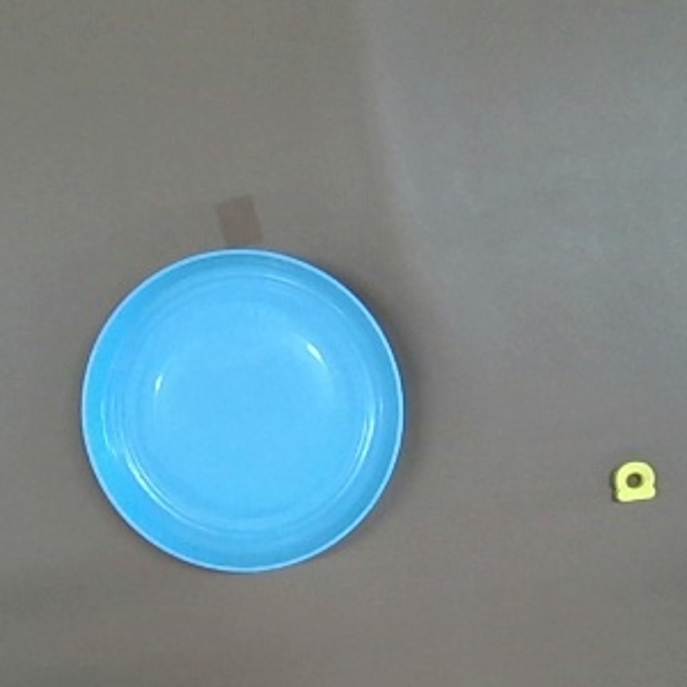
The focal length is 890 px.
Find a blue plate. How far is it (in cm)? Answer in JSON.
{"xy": [241, 395], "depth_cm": 56.1}
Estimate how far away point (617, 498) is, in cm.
57.1
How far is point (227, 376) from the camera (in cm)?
56.0
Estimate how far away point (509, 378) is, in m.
0.564
